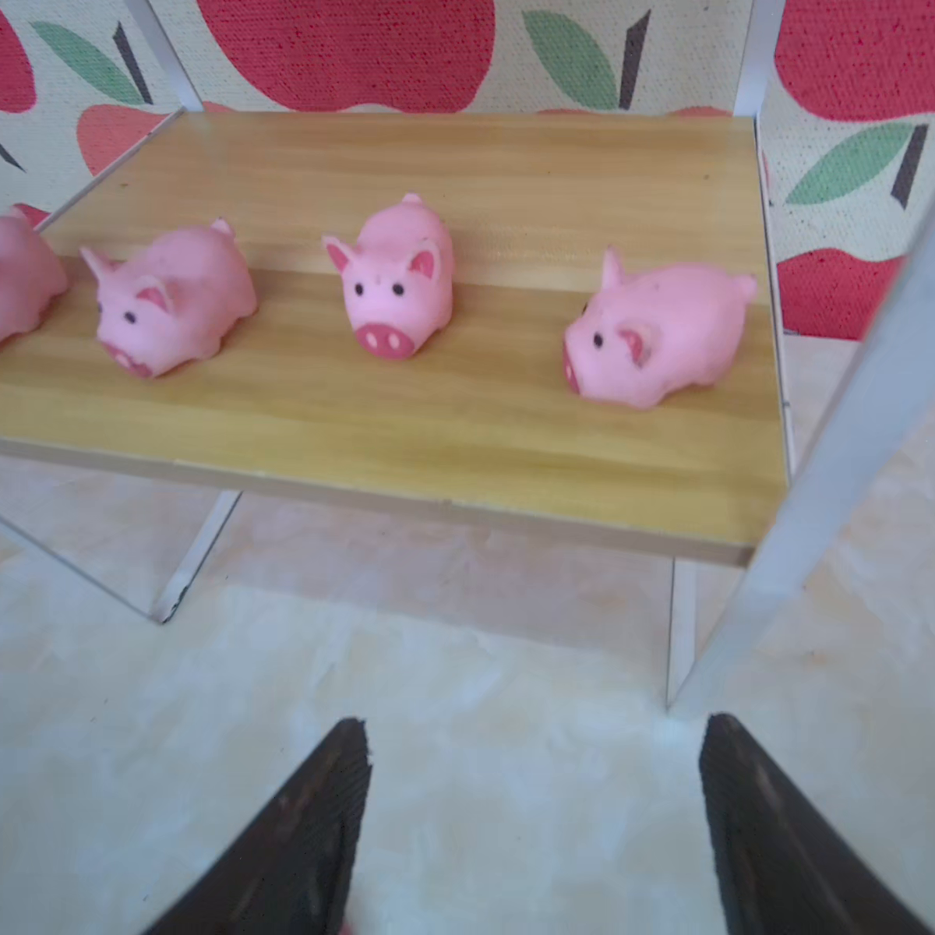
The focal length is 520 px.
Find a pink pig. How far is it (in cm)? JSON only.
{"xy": [654, 336], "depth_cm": 12.6}
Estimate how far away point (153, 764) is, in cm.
25.0
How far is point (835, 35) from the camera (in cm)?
27.5
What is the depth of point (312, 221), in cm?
20.6
